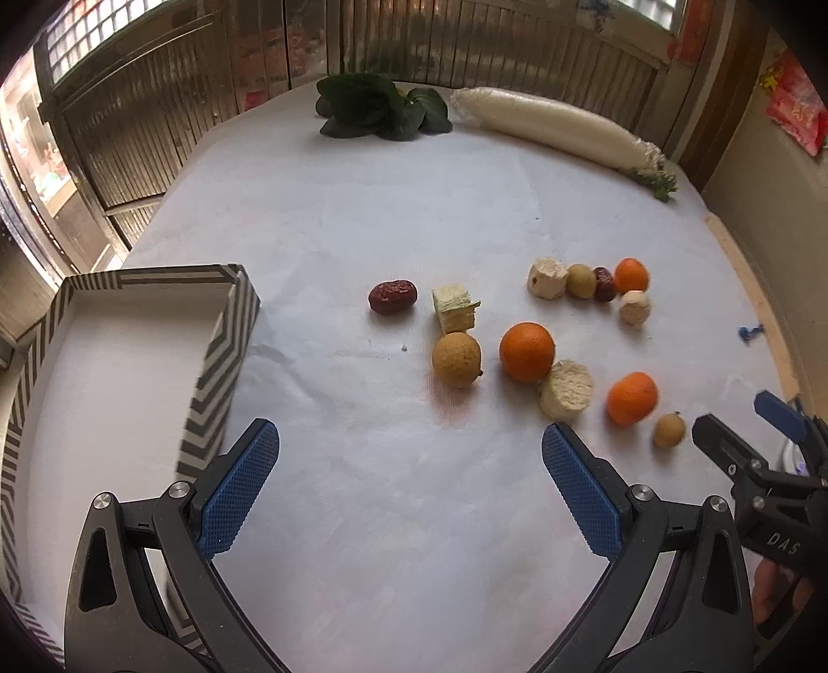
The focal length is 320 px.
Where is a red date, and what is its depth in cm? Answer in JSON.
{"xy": [392, 296], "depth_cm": 18.3}
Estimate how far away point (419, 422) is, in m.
0.160
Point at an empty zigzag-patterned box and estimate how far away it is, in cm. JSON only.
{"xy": [223, 332], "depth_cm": 14.6}
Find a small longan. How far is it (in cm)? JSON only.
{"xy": [669, 431], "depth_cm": 14.2}
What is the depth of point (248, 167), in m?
0.284
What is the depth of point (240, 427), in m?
0.150
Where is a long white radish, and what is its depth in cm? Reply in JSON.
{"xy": [549, 127], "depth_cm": 31.2}
